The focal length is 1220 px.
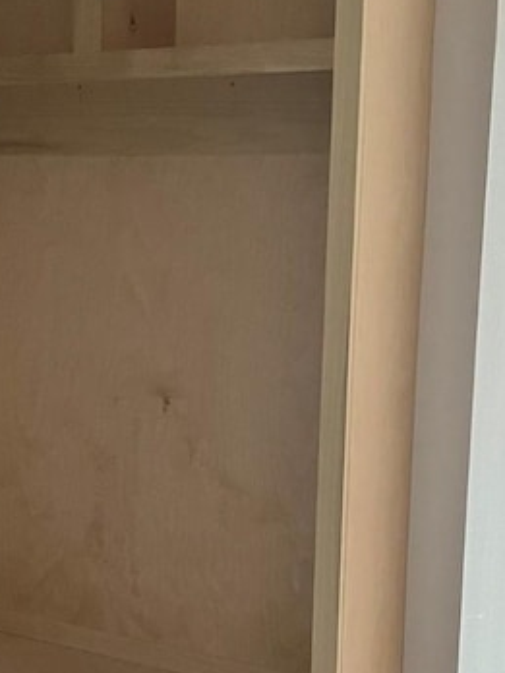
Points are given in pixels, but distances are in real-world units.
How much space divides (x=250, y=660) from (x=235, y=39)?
1.28m

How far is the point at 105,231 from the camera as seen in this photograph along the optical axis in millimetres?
2647

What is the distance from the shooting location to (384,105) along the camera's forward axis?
2.13 metres

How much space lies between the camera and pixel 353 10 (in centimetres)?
204

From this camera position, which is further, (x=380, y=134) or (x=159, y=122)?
(x=159, y=122)

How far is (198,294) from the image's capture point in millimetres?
2556

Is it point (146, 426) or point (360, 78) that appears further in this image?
point (146, 426)

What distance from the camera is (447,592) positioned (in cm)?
236

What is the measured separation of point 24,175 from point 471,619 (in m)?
1.36

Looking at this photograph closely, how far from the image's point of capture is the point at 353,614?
218 cm

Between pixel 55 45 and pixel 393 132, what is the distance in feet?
2.82

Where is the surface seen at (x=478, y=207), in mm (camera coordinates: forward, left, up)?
(2293, -421, 237)

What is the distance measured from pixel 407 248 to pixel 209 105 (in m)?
0.53

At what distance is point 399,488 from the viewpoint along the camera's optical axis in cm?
233

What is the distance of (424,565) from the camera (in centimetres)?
238

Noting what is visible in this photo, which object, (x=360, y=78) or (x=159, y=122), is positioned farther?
(x=159, y=122)

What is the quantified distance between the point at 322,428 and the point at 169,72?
27.4 inches

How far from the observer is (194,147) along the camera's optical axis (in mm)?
2530

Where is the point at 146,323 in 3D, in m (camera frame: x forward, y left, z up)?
(2.62, 0.23, 0.03)

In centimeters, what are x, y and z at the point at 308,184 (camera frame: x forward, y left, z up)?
(241, -11, 29)

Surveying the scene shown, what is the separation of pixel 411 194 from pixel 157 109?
1.97 ft
